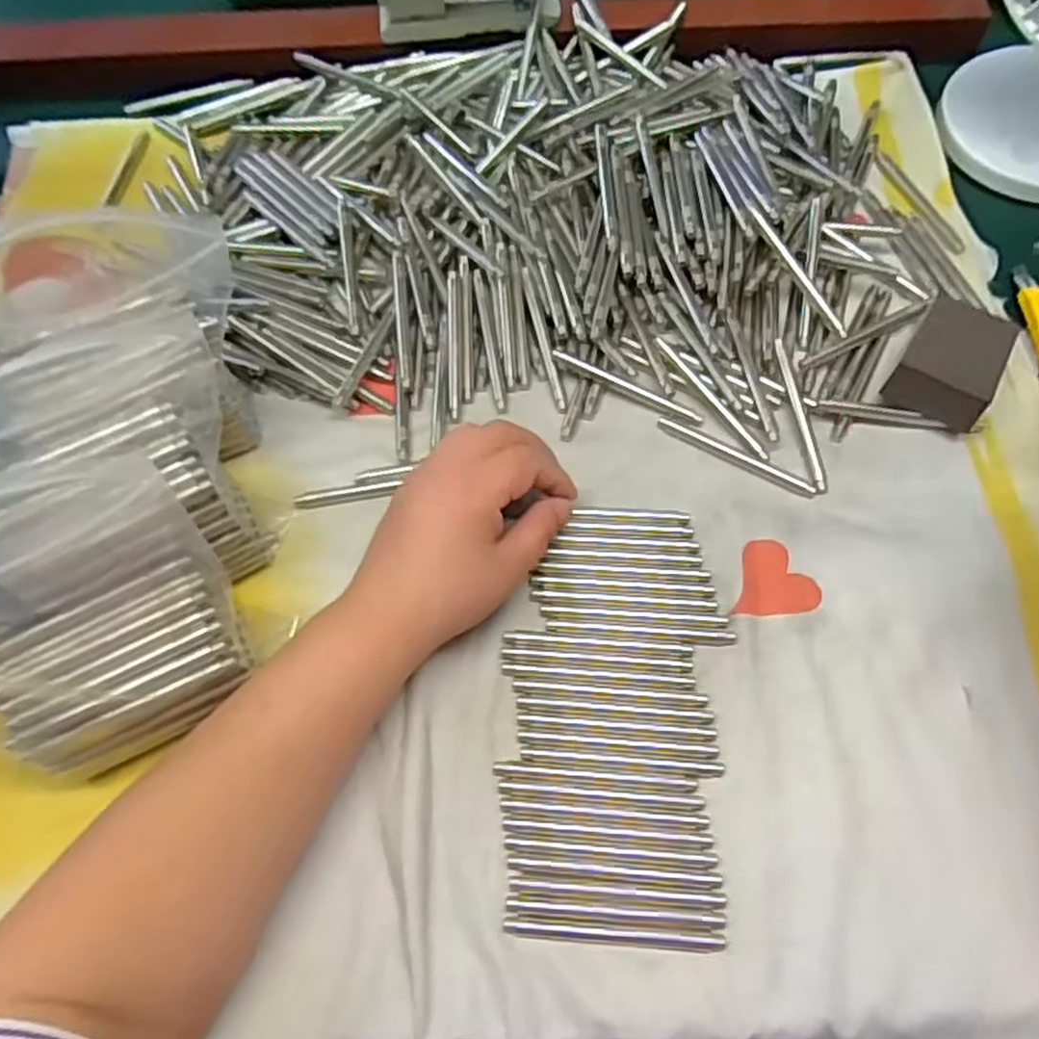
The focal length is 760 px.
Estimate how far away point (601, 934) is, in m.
0.32
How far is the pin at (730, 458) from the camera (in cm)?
42.0
